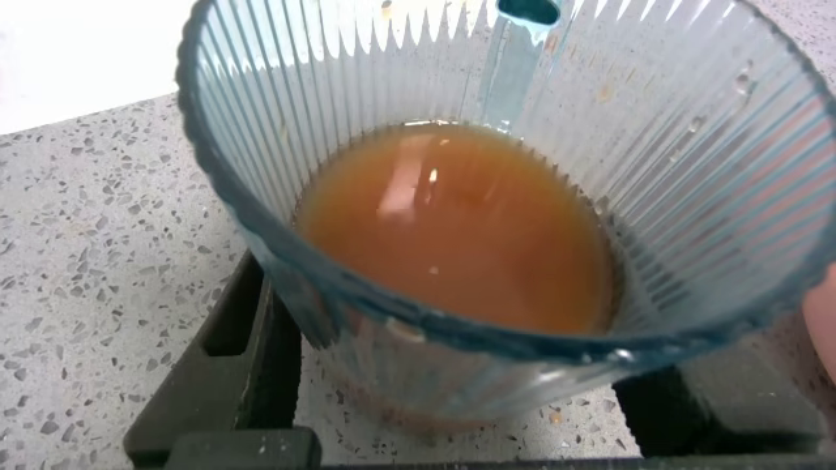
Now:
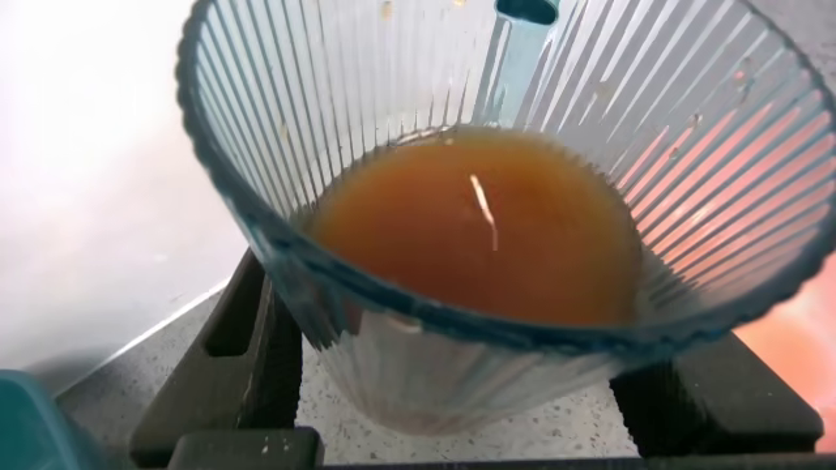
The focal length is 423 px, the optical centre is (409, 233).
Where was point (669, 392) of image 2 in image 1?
on the gripper
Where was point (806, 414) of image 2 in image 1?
on the gripper
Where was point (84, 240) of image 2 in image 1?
out of view
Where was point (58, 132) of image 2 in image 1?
out of view
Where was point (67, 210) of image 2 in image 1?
out of view
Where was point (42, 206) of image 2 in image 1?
out of view
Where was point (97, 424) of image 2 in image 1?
out of view
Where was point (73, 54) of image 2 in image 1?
out of view
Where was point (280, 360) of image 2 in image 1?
on the gripper
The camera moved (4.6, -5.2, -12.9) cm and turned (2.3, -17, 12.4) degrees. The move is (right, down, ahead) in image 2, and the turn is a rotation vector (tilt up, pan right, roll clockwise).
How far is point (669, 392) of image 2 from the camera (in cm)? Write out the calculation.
Same point in image 1: it moves with the camera, so can't triangulate
Depth ≈ 7.3 cm
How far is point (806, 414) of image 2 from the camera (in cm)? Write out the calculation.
Same point in image 1: it moves with the camera, so can't triangulate
Depth ≈ 6.4 cm
